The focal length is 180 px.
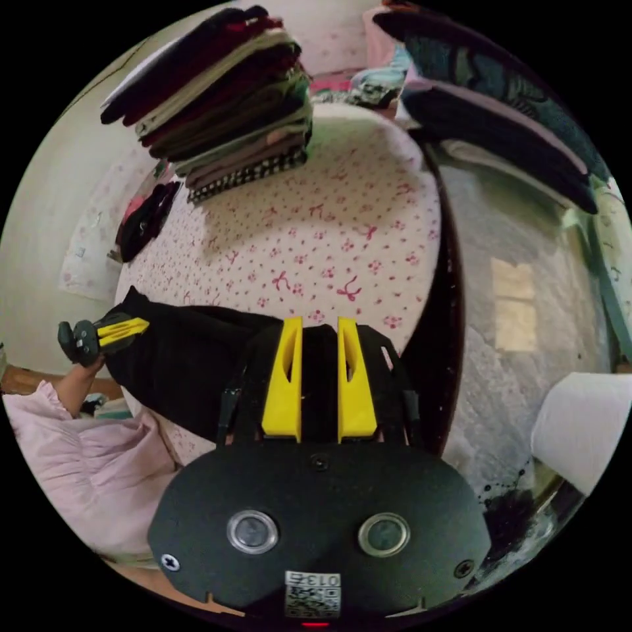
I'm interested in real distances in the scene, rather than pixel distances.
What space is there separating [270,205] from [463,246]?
0.292m

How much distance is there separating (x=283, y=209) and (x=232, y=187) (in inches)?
7.53

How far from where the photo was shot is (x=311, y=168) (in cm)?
26.9

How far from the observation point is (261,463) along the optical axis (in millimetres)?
44

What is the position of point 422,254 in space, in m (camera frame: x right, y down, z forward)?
(0.125, -0.079, 0.191)

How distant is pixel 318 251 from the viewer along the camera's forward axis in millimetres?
233

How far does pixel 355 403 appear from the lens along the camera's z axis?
68 mm

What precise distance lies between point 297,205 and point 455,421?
0.346 m

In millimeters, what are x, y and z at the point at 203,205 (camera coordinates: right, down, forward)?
(-288, -289, 359)

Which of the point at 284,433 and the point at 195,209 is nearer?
the point at 284,433

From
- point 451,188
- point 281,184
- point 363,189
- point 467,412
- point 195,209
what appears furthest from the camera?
point 195,209

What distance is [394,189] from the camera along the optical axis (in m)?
0.214

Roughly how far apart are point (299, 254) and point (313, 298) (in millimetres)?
67

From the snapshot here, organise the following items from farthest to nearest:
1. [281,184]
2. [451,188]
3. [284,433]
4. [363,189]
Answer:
[281,184], [363,189], [451,188], [284,433]

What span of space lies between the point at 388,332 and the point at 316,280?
10.5cm

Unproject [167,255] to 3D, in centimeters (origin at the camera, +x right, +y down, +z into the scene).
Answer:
(-39.5, -17.0, 37.4)

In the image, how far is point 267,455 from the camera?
4.6 centimetres

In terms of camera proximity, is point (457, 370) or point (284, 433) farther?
point (457, 370)

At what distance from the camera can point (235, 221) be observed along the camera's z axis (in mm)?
298

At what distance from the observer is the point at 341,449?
48 mm

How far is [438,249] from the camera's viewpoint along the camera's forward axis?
18.6 cm

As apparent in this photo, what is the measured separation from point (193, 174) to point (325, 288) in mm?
412

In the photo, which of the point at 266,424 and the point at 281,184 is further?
the point at 281,184
